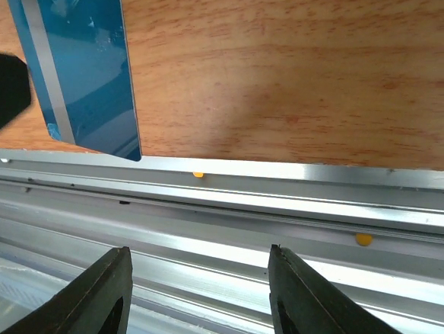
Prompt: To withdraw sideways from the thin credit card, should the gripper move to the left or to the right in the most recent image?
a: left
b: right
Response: b

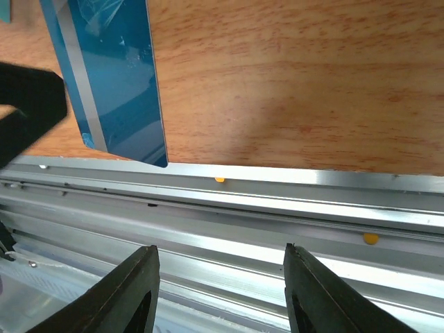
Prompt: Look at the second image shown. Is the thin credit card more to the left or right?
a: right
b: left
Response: b

